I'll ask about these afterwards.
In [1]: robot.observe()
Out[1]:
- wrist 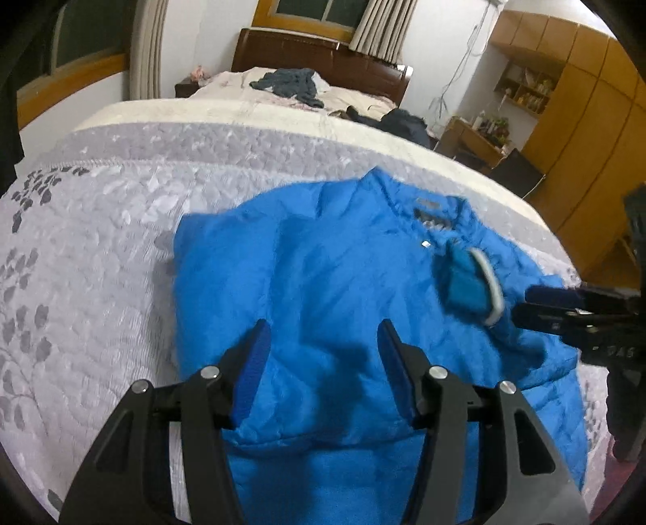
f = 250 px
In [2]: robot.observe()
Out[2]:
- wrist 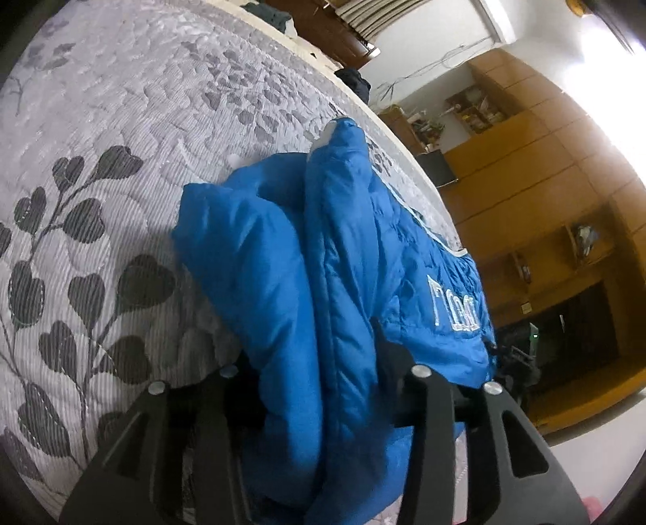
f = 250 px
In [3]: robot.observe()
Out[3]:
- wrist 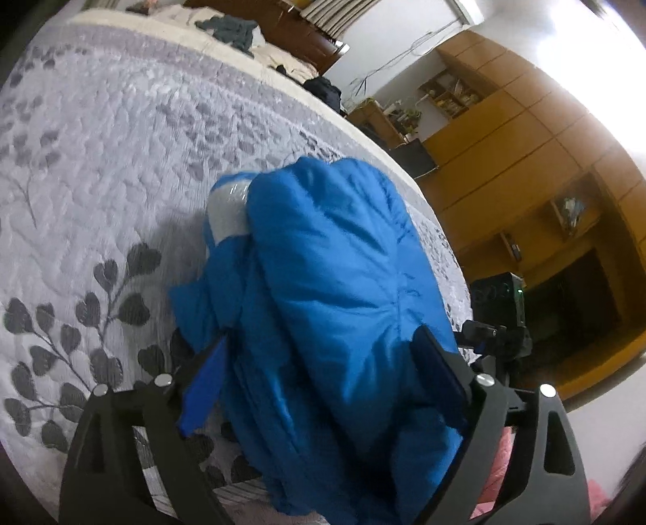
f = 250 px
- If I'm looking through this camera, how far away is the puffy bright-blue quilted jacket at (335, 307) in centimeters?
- About 10.9 cm.
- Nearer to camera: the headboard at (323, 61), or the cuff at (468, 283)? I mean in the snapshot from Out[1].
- The cuff.
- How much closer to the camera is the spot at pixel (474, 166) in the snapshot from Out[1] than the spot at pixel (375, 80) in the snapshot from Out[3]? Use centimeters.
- 71.1 cm.
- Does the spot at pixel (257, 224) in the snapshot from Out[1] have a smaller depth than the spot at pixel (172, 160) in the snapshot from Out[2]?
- No.
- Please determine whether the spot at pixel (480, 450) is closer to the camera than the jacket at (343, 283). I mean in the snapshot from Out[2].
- Yes.
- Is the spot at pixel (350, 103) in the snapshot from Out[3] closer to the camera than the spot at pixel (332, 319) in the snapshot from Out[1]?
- No.
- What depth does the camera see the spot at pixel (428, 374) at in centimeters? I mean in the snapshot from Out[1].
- About 7.4 cm.
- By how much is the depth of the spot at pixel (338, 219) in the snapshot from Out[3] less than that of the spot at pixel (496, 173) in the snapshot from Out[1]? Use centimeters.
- 149.8 cm.
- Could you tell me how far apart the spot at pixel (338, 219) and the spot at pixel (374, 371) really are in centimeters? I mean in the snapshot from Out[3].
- About 7.9 cm.
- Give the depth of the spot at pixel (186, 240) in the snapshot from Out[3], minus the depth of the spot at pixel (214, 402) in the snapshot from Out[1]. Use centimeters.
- 10.7 cm.
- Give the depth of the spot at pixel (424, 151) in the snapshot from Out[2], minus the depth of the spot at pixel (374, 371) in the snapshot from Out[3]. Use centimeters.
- 202.3 cm.
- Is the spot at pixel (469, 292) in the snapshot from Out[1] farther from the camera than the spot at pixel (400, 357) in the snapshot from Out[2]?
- Yes.
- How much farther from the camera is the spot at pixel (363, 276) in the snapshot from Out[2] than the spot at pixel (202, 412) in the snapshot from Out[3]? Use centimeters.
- 3.0 cm.
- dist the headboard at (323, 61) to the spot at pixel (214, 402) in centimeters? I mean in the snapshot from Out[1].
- About 276.3 cm.
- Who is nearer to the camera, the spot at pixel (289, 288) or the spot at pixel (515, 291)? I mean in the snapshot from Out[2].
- The spot at pixel (289, 288).
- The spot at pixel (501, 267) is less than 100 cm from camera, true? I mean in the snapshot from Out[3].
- No.
